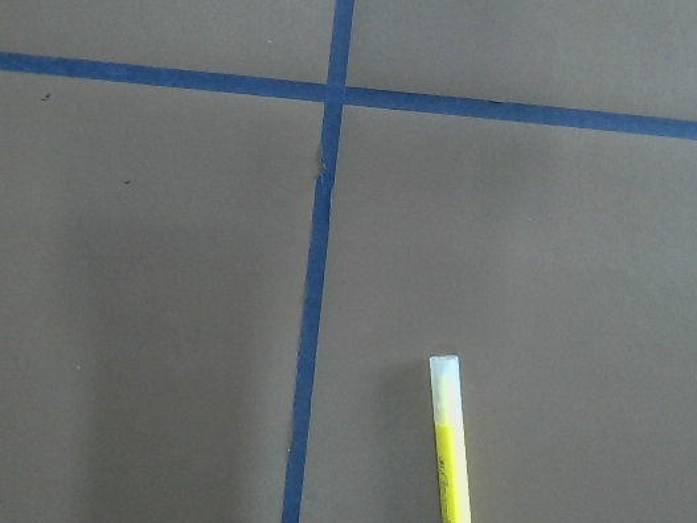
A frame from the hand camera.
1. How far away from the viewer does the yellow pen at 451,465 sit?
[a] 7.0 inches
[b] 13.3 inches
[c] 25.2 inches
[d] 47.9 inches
[b] 13.3 inches
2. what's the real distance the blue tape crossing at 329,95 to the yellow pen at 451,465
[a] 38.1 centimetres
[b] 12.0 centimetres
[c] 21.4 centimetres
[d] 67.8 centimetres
[c] 21.4 centimetres
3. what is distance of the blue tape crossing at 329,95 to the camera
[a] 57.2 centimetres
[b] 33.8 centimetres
[b] 33.8 centimetres
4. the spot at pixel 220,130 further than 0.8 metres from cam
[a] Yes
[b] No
[b] No
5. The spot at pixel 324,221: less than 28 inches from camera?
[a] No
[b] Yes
[b] Yes
